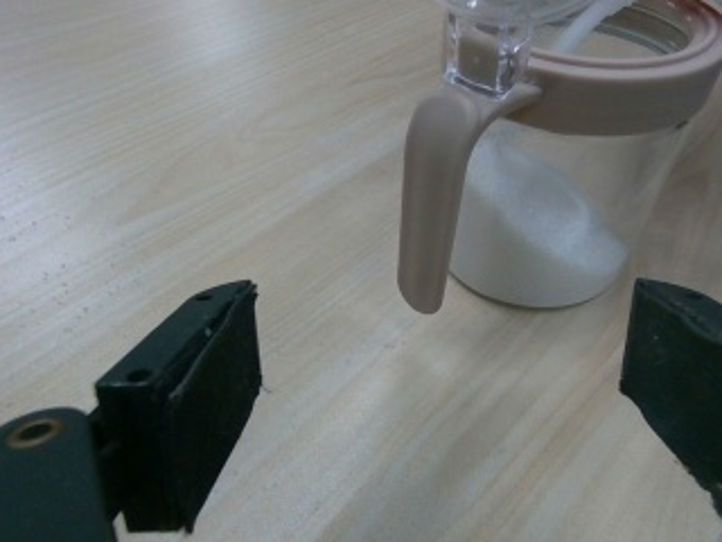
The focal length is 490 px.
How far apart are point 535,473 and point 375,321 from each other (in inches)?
2.98

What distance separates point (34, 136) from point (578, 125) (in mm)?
288

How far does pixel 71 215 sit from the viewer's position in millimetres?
236

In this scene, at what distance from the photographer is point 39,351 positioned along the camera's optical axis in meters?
0.19

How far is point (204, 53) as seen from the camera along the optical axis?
35.1 cm

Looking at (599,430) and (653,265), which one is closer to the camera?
(599,430)

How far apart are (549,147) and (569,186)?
0.02m

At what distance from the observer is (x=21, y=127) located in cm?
29.1

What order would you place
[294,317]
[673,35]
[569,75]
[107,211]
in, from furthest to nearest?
[107,211] → [294,317] → [673,35] → [569,75]

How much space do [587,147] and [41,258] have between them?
8.56 inches

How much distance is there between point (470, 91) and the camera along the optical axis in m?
0.11

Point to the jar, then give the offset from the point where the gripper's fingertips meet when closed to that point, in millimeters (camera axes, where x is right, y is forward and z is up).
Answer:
(558,190), offset (40, 32, 32)

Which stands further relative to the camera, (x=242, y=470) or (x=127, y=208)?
(x=127, y=208)

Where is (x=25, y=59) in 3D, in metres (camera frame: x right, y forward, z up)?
(-0.227, 0.353, 0.144)

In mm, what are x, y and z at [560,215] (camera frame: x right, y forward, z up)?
(64, 152, 18)

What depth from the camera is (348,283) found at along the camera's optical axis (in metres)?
0.20

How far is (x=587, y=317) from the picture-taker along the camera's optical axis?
0.18 meters

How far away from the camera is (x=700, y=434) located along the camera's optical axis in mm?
71
